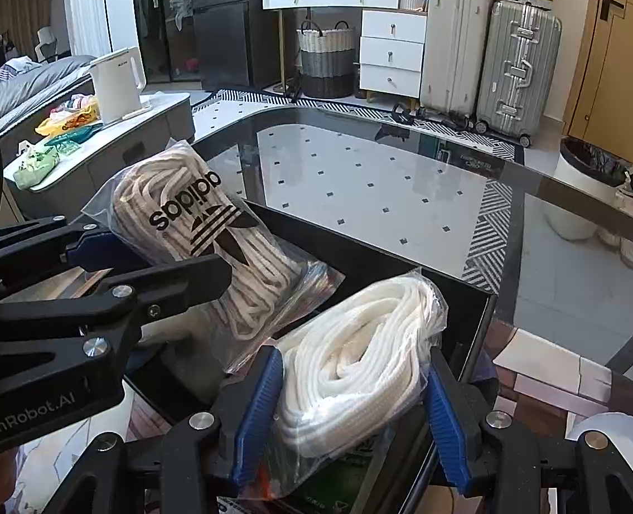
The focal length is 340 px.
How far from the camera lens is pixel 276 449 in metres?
0.099

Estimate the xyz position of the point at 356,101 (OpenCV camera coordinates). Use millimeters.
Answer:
(249, -1064, 2156)

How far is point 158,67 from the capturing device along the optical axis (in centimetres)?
277.6

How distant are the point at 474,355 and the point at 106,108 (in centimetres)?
134.1

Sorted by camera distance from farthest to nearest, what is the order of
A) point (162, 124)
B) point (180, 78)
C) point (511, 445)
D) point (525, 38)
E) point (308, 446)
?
point (180, 78) > point (525, 38) > point (162, 124) > point (308, 446) > point (511, 445)

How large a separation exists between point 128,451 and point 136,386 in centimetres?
7.5

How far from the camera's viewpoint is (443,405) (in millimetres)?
80

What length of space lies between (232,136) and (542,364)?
1.838 ft

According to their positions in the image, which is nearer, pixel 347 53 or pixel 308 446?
pixel 308 446

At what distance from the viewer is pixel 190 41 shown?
2.433m

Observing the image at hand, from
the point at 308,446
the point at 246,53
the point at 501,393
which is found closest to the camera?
the point at 308,446

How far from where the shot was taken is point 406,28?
1645mm

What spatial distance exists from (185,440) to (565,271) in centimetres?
38.3

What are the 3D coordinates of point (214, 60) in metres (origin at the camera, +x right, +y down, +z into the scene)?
(-0.848, -1.565, 2.333)

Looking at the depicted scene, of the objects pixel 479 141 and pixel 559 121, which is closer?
pixel 479 141

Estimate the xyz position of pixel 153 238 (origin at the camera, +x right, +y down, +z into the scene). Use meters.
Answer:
(-0.064, -0.007, 0.123)

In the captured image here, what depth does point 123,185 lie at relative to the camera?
120 millimetres

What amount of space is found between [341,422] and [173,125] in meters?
1.251

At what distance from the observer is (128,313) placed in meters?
0.082

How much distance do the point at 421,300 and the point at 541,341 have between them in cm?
18.9

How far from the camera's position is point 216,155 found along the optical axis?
1.754 ft

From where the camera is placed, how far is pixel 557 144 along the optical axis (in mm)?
1732

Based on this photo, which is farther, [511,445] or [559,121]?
[559,121]
